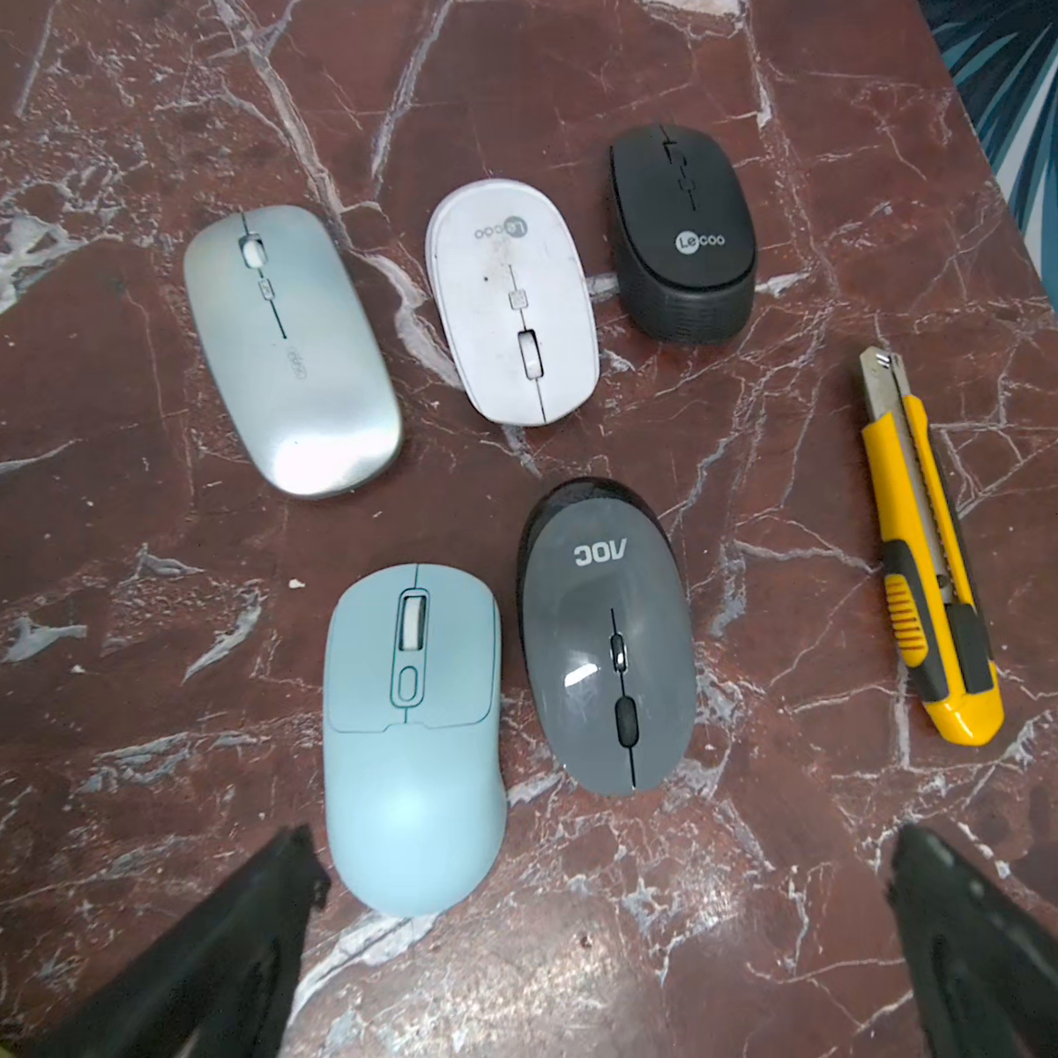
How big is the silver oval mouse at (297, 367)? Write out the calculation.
Actual size ≈ 10.9 cm
Edges: (236, 214), (346, 489)
Size in the image = √((346 - 236)² + (489 - 214)²) = 296 px
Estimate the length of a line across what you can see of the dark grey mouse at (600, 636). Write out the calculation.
Actual size ≈ 6.0 cm
Edges: (524, 649), (690, 621)
Size in the image = √((690 - 524)² + (649 - 621)²) = 168 px
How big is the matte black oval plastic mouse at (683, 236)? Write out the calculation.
Actual size ≈ 9.2 cm
Edges: (681, 128), (686, 341)
Size in the image = √((686 - 681)² + (341 - 128)²) = 213 px
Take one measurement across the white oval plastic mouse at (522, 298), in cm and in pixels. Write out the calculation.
Actual size ≈ 5.7 cm
Edges: (443, 323), (584, 280)
Size in the image = √((584 - 443)² + (323 - 280)²) = 147 px
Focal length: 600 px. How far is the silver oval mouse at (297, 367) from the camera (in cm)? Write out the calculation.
Distance from the camera = focal length × actual size / size in the image = 600 × 10.9 / 296 = 22.1 cm
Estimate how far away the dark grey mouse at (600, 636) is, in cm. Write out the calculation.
Distance from the camera = focal length × actual size / size in the image = 600 × 6.0 / 168 = 21.4 cm
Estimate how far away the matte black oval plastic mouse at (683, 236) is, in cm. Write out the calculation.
Distance from the camera = focal length × actual size / size in the image = 600 × 9.2 / 213 = 25.9 cm
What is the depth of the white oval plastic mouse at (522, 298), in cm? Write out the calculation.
Distance from the camera = focal length × actual size / size in the image = 600 × 5.7 / 147 = 23.3 cm
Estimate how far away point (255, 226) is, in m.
0.23
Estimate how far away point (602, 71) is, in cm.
28.5
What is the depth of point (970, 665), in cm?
23.6
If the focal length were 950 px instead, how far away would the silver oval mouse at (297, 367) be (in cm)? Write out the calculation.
Distance from the camera = focal length × actual size / size in the image = 950 × 10.9 / 296 = 35.0 cm
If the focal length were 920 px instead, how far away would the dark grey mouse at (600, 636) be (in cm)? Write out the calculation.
Distance from the camera = focal length × actual size / size in the image = 920 × 6.0 / 168 = 32.9 cm
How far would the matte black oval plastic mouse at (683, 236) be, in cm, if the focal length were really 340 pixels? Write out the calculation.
Distance from the camera = focal length × actual size / size in the image = 340 × 9.2 / 213 = 14.7 cm
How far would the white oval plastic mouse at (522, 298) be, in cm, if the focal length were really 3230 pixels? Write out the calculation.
Distance from the camera = focal length × actual size / size in the image = 3230 × 5.7 / 147 = 125.2 cm
